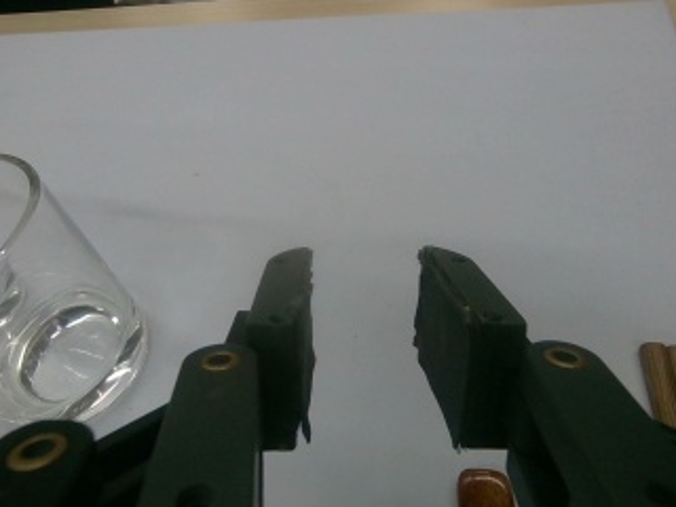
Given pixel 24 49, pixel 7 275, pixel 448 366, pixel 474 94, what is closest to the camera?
pixel 448 366

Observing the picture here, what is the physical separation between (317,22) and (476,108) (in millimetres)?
163

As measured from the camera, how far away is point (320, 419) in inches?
6.54

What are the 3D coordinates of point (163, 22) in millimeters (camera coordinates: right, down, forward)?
(-174, -231, 451)

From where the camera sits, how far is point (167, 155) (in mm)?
277

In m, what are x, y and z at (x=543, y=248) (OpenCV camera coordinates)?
(0.088, -0.002, 0.198)

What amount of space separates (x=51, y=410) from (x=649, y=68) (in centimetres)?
34.0

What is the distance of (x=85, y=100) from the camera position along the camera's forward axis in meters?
0.34

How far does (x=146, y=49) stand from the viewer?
369 mm

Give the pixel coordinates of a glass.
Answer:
(5, 317)

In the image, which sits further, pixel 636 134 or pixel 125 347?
pixel 636 134

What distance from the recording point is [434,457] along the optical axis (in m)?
0.15

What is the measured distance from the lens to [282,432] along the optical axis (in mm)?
78

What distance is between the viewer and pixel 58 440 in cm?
5.5

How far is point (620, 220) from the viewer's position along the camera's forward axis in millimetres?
201

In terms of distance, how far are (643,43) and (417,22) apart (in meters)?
0.14

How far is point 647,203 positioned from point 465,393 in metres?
0.18

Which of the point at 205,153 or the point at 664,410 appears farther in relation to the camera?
the point at 205,153
